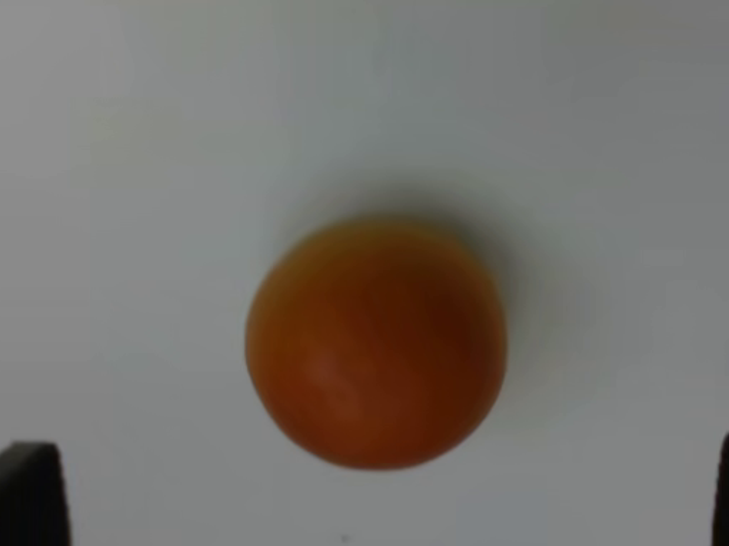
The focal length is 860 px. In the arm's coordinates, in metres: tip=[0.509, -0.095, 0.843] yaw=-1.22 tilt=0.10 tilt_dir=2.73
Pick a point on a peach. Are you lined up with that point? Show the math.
Peach: pixel (375, 342)
Going straight down, the gripper lands at: (409, 168)
Gap right in the image ≈ -0.007 m
Gap up in the image ≈ -0.018 m
Image right, in the arm's axes = (cos(yaw), sin(yaw)) = (cos(-1.22), sin(-1.22)) = (0.344, -0.939)
Image up, in the arm's axes = (-sin(yaw), cos(yaw)) = (0.939, 0.344)
Move = gap right × image right + gap up × image up = -0.007 × (0.344, -0.939) + (-0.018) × (0.939, 0.344) = (-0.019, 0.000) m
New position = tip + move = (0.509, -0.095) + (-0.019, 0.000) = (0.490, -0.095) m
Length of the move = √((-0.019)² + 0.000²) = 0.019 m
Lined up (within 0.02 m)? 0.019 < 0.02, so yes
